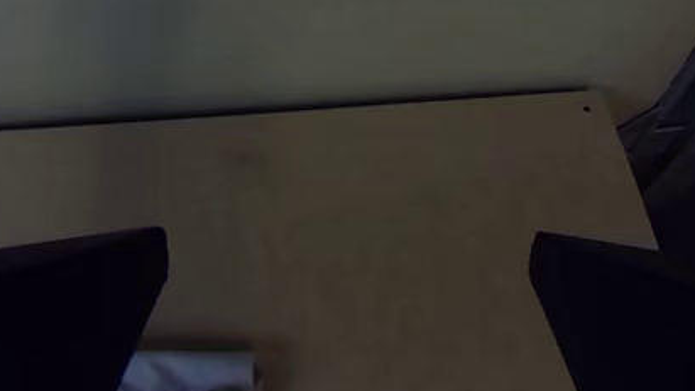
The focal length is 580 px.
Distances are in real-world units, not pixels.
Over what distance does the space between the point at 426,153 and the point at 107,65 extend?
0.839 ft

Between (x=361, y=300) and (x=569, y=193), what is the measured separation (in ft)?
0.600

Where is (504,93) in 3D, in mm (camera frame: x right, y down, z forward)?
(138, -87, 493)

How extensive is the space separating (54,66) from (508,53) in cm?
36.1

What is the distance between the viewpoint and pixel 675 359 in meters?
0.065

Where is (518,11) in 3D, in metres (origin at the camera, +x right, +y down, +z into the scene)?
(0.128, -0.135, 0.405)

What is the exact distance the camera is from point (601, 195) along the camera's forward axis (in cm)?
43.4

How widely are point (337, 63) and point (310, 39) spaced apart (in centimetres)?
3.3

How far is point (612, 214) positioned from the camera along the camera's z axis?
0.426 meters

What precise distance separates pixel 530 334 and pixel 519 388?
40mm

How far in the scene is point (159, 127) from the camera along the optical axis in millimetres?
446

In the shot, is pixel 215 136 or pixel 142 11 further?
pixel 215 136

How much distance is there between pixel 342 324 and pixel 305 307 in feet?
0.090

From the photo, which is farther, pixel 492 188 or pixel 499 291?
pixel 492 188

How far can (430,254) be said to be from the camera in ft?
1.343

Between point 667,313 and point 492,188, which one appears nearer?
point 667,313

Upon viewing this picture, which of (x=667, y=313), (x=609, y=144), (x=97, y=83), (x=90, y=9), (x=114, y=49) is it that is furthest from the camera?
(x=609, y=144)

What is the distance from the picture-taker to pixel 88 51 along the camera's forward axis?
395 millimetres

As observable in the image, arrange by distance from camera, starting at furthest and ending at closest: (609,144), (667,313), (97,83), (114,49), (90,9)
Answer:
(609,144) → (97,83) → (114,49) → (90,9) → (667,313)

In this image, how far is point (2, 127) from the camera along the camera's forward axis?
1.502 ft

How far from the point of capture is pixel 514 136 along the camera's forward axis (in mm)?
457

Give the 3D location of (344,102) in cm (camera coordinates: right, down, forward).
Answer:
(-0.3, -7.7, 47.9)

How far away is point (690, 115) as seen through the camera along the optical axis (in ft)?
1.860
